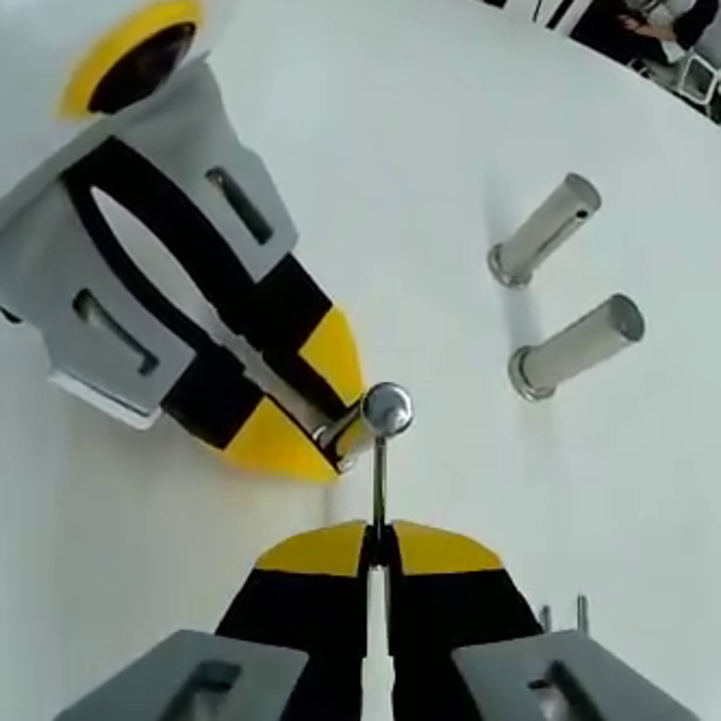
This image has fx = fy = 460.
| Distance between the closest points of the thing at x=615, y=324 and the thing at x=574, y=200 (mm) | 34 millimeters |
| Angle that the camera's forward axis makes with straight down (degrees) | 26° |
